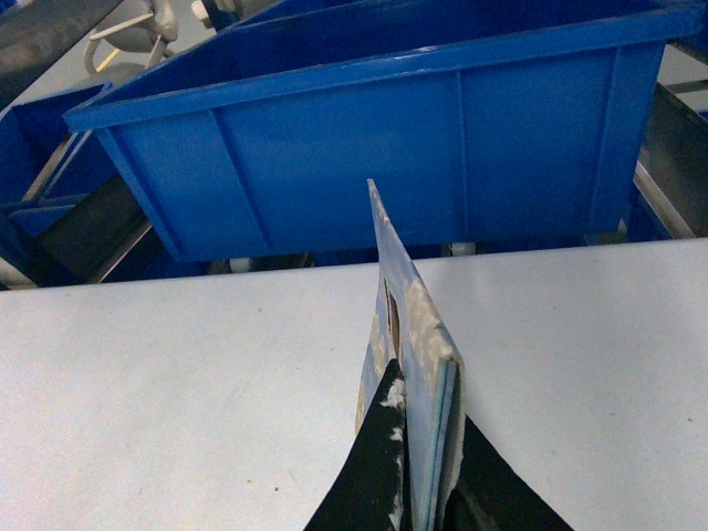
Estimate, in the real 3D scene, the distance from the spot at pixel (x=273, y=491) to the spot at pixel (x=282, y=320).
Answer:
11.8 centimetres.
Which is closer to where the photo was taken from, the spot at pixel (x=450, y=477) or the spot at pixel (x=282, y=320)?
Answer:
The spot at pixel (x=450, y=477).
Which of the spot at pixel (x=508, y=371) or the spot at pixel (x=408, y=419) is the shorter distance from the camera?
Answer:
The spot at pixel (x=408, y=419).
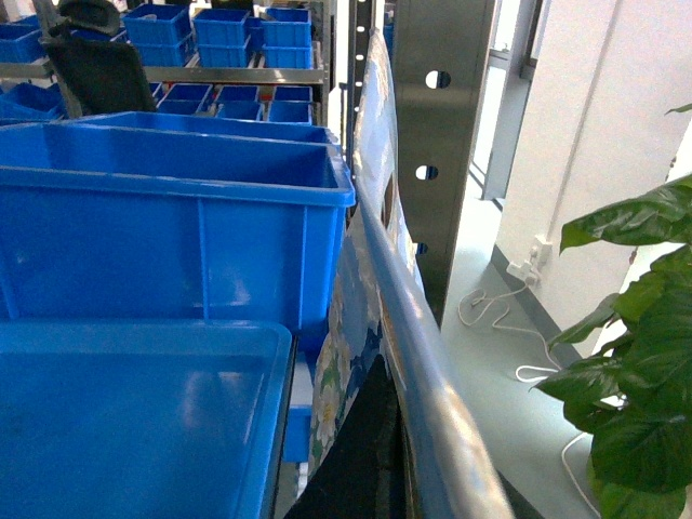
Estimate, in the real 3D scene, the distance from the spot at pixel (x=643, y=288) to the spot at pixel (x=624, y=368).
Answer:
16.6 centimetres.
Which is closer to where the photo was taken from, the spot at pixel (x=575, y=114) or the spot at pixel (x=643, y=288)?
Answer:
The spot at pixel (x=643, y=288).
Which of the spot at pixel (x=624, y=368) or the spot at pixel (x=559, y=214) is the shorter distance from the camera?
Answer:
The spot at pixel (x=624, y=368).
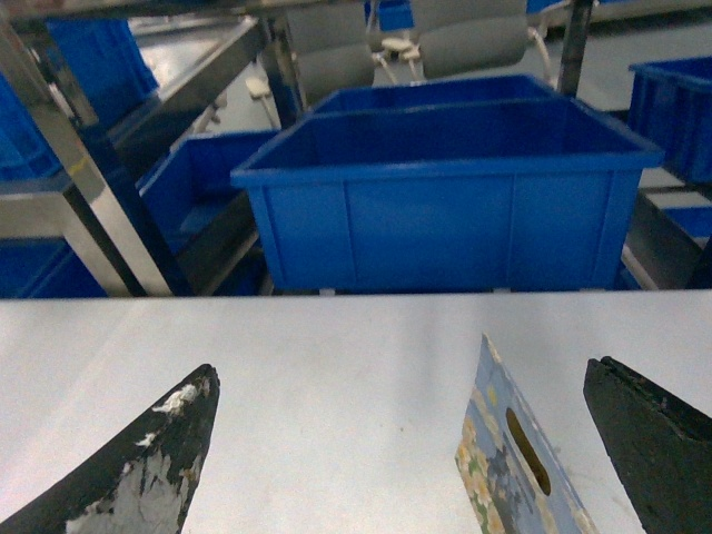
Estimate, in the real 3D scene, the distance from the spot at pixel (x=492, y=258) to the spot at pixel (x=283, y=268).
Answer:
26.4 centimetres.
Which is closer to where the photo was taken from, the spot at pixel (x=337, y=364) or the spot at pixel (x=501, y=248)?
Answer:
The spot at pixel (x=337, y=364).
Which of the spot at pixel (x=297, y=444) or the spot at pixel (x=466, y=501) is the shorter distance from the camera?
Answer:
The spot at pixel (x=466, y=501).
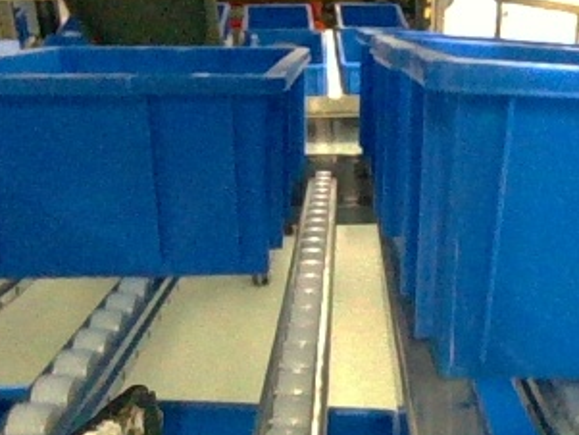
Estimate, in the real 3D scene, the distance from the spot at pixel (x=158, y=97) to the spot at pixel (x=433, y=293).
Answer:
30.6 centimetres.
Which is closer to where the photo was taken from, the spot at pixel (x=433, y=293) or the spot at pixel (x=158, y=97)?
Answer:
The spot at pixel (x=433, y=293).
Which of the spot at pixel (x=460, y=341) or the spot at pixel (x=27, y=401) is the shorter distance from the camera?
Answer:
The spot at pixel (x=460, y=341).
